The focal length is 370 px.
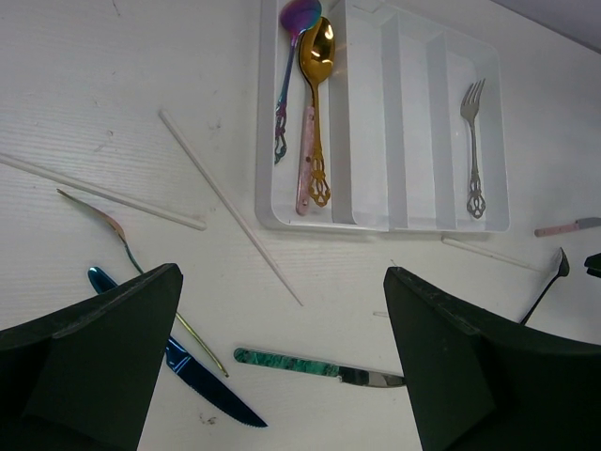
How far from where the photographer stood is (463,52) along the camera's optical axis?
1.695 ft

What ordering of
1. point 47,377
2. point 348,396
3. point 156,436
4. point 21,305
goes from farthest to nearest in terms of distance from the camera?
point 348,396 > point 156,436 > point 21,305 > point 47,377

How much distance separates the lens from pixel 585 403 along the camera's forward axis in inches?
2.04

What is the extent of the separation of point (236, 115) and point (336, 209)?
0.143m

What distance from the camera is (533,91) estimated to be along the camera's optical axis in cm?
60.5

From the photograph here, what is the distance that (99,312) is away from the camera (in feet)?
0.303

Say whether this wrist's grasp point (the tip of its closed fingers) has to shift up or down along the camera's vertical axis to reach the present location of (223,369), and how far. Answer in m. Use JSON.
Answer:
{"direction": "down", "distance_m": 0.110}

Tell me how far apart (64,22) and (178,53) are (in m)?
0.092

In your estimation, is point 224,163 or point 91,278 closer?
point 91,278

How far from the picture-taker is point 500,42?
0.573m

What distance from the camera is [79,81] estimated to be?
0.992 ft

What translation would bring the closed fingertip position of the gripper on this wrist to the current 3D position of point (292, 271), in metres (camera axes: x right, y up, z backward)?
(0.001, -0.024, -0.229)

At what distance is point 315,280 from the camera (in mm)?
389

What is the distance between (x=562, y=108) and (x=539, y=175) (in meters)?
0.154

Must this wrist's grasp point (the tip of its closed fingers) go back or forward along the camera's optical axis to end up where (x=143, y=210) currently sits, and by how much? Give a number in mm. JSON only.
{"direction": "forward", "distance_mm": 168}

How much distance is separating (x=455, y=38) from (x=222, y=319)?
0.471 metres

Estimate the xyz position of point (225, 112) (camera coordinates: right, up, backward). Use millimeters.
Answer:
(-69, 116, -358)

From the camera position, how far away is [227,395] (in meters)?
0.334

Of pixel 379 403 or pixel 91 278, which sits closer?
pixel 91 278

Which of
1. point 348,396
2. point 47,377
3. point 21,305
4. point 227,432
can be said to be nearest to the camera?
point 47,377

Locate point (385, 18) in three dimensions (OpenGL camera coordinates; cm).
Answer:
(10.8, 25.9, -44.3)

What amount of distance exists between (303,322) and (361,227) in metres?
0.114

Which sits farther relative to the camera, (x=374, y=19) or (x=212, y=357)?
(x=374, y=19)

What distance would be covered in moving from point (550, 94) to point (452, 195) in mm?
346

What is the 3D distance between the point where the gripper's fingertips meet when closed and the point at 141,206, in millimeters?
212

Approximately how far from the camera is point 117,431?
0.325ft

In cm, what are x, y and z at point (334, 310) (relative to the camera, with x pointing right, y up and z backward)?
(4.1, -8.5, -39.7)
